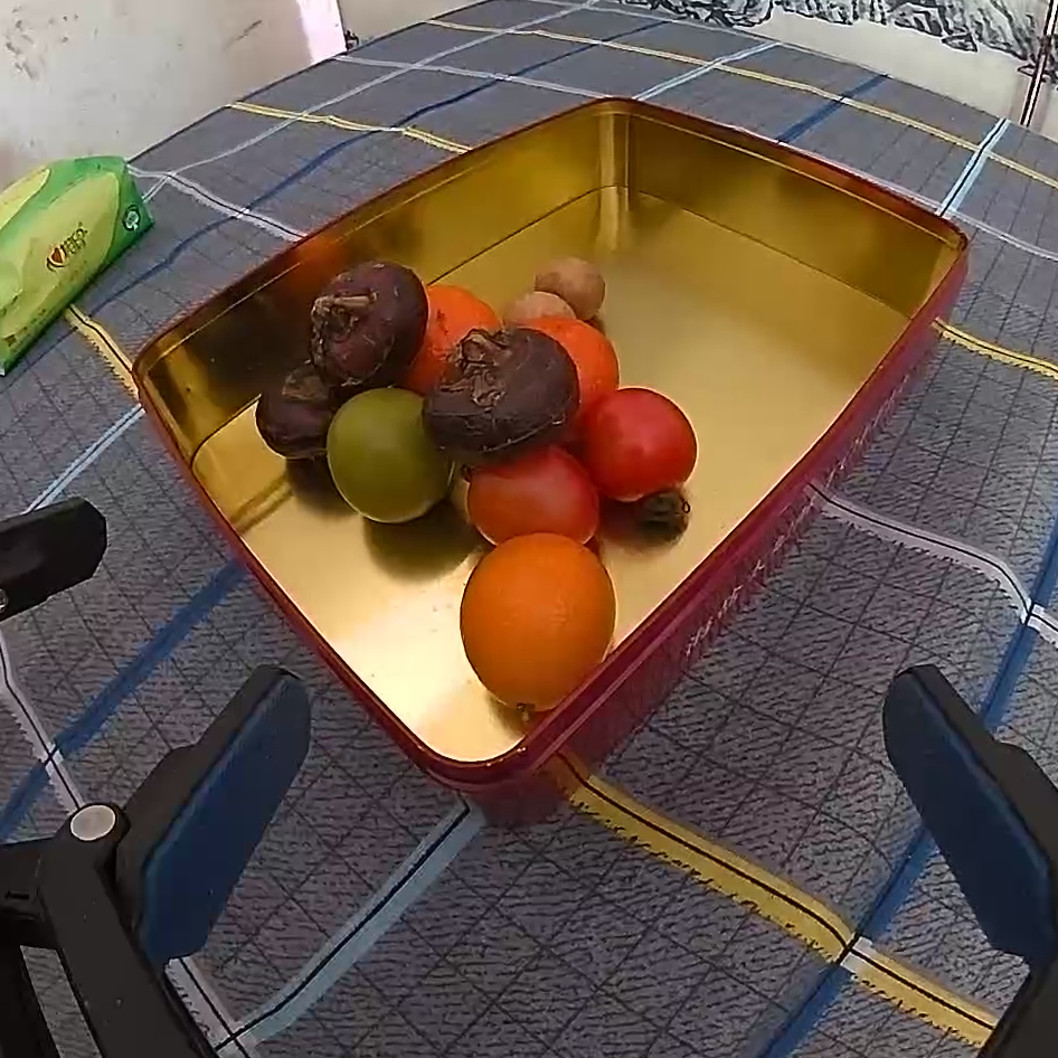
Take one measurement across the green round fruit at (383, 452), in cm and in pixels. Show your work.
Physical span ≈ 3.8 cm
Endpoints: (357, 396), (415, 519)
Span in pixels = √((415 − 357)² + (519 − 396)²) = 136 px
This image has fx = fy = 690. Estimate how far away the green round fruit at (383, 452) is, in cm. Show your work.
Depth = focal length × physical span ÷ span in pixels = 690 × 3.8 ÷ 136 = 19.3 cm
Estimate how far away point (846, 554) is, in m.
0.188
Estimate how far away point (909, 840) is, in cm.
13.4
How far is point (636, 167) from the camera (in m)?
0.299
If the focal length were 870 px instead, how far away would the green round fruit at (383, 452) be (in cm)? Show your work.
Depth = focal length × physical span ÷ span in pixels = 870 × 3.8 ÷ 136 = 24.3 cm
